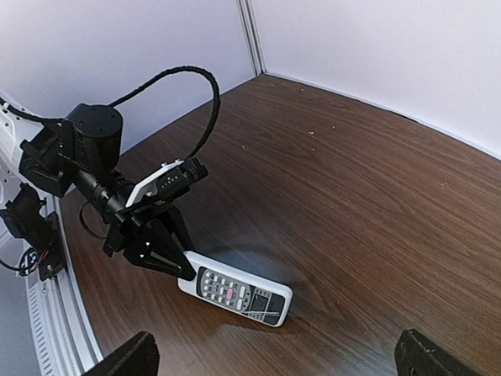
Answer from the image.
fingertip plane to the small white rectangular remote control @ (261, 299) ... 16.0 centimetres
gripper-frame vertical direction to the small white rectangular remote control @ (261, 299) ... down
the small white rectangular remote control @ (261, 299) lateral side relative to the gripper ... left
